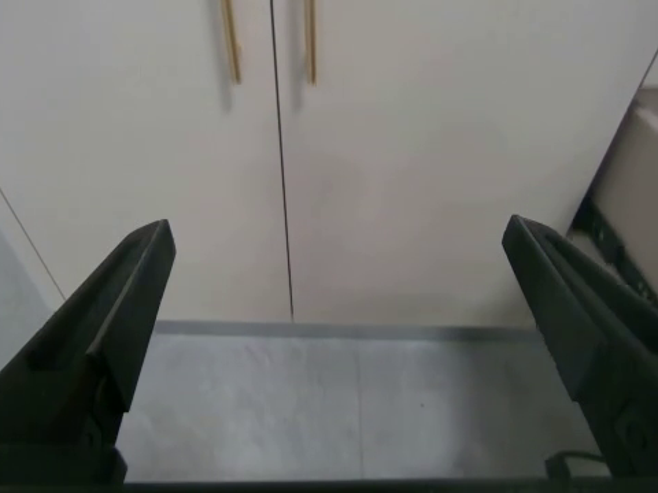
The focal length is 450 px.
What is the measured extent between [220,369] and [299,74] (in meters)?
0.566

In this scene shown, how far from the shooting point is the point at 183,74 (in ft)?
1.518

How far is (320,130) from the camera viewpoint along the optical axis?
51.0cm

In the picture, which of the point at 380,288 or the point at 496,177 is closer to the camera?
the point at 496,177

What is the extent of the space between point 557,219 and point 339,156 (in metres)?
0.302

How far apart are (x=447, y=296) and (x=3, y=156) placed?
0.635 metres

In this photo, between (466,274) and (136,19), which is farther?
(466,274)

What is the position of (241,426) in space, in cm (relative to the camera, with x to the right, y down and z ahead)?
(-14.6, 30.2, 74.4)

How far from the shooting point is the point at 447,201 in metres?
0.583

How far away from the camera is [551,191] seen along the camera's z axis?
57.0 centimetres

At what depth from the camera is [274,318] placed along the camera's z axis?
0.752 meters

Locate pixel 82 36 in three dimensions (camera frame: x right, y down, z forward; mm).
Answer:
(-243, -207, 433)

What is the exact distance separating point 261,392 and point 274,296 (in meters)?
0.198

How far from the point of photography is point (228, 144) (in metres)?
0.521

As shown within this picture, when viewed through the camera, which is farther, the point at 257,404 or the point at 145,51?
the point at 257,404

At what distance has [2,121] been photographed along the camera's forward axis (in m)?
0.493

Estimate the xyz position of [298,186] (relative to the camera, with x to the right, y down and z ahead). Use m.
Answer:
(-0.040, -0.074, 0.565)

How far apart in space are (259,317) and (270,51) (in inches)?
17.17

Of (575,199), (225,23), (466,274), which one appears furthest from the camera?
(466,274)

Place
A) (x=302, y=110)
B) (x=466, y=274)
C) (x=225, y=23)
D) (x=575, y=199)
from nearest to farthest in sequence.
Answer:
1. (x=225, y=23)
2. (x=302, y=110)
3. (x=575, y=199)
4. (x=466, y=274)

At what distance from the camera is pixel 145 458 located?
0.699 m

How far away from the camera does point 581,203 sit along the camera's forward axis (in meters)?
0.607

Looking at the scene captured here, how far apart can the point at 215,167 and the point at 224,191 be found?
35mm
